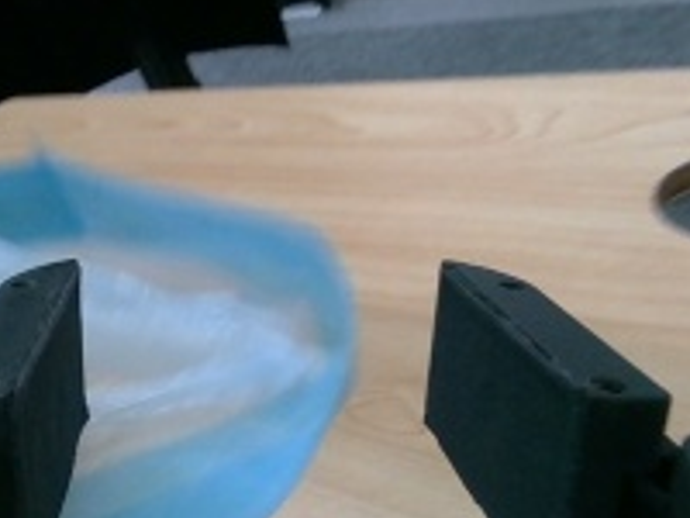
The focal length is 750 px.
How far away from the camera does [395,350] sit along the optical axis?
30.5 cm

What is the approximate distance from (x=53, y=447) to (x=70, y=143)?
48.2 centimetres

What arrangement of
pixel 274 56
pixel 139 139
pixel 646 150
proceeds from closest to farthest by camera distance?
pixel 646 150 < pixel 139 139 < pixel 274 56

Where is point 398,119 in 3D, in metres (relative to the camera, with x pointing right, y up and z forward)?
(0.027, 0.075, 0.420)

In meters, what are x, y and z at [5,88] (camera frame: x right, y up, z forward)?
(-0.638, 0.326, 1.330)

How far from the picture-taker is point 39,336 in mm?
78

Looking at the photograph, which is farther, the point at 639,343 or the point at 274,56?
the point at 274,56

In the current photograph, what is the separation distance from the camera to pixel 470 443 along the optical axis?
0.314 feet

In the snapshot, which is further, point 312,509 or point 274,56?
point 274,56

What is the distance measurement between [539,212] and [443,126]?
0.086 meters

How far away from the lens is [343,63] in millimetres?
1741

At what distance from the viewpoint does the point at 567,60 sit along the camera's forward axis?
151.5 cm

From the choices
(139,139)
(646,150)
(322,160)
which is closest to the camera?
(646,150)

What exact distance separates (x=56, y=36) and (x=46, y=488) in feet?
4.929

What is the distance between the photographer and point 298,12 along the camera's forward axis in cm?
198.9

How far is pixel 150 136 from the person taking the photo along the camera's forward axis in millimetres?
489

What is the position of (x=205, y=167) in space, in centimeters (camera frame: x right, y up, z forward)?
(-8.3, 5.4, 44.1)

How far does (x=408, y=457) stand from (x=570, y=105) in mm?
202

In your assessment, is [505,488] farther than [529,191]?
No

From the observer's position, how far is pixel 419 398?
0.285 metres

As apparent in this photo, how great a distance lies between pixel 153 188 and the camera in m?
0.442

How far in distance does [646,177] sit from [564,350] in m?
0.276

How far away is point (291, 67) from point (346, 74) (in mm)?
173
